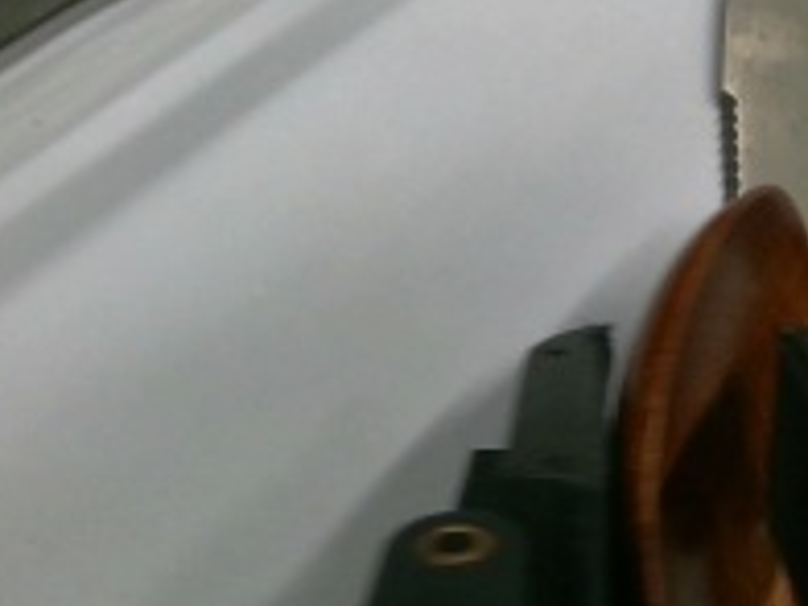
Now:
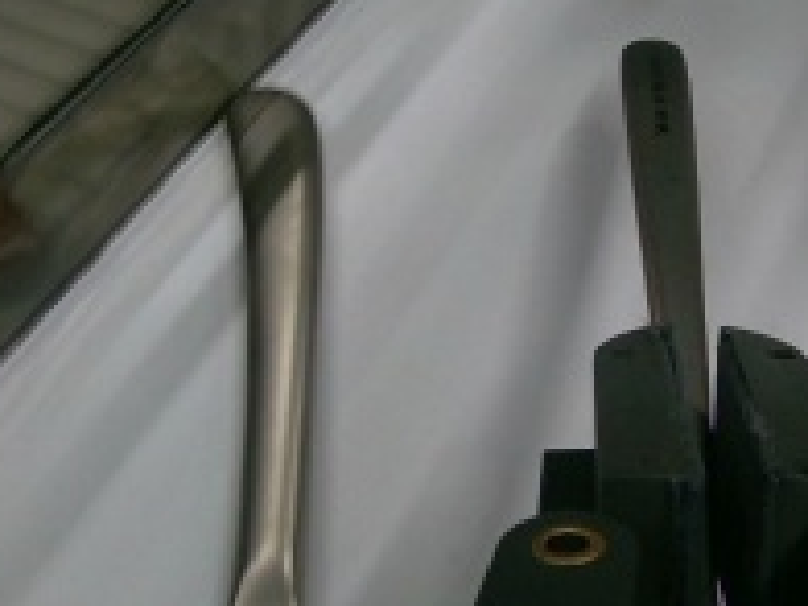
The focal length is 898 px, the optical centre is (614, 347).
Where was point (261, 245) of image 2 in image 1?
out of view
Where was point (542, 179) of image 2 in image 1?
out of view
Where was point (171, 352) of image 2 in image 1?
out of view
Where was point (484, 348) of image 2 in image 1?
out of view
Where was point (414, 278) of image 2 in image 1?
out of view
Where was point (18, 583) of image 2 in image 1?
out of view
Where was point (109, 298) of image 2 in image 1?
out of view
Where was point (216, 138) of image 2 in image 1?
out of view
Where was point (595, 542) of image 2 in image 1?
on the gripper
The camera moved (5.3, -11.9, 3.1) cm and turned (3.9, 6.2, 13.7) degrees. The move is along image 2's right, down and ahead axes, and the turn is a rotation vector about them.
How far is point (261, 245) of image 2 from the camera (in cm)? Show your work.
In image 1: out of view, so can't triangulate
Depth by eye ≈ 17.3 cm
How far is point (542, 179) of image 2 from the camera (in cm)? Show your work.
In image 1: out of view, so can't triangulate
Depth by eye ≈ 19.4 cm
